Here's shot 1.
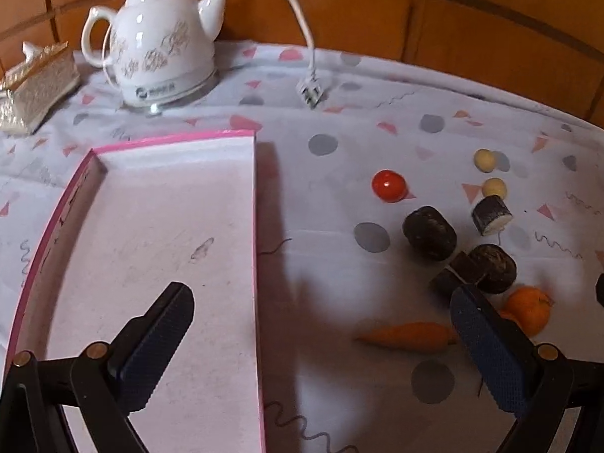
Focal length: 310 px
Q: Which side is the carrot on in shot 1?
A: right
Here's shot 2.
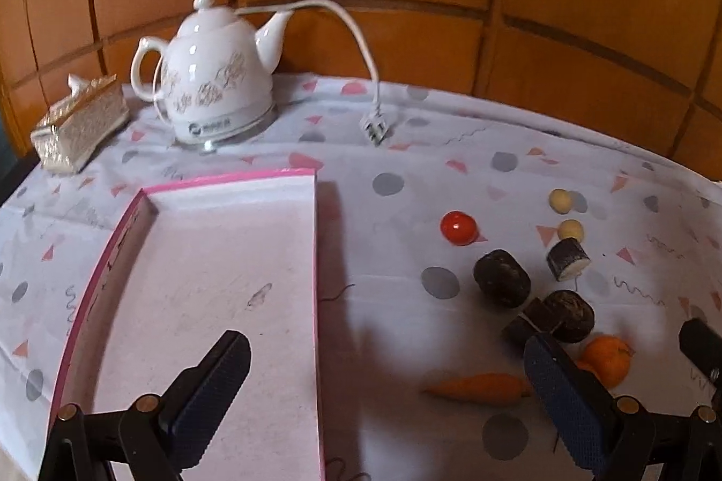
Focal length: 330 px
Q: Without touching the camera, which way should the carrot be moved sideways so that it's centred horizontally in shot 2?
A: left
